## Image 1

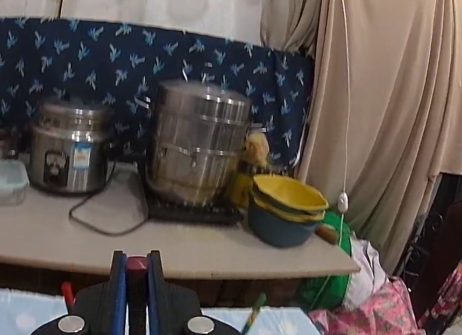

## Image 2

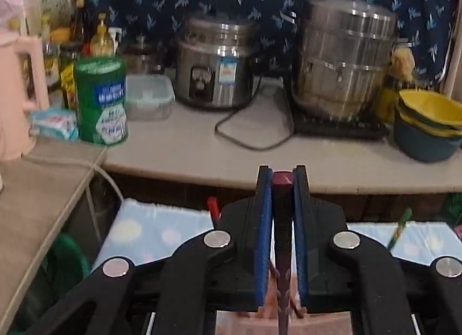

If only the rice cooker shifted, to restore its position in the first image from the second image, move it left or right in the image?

Left.

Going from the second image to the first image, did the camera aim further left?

No.

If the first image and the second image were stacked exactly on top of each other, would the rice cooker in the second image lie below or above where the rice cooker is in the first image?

Above.

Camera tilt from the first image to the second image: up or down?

Down.

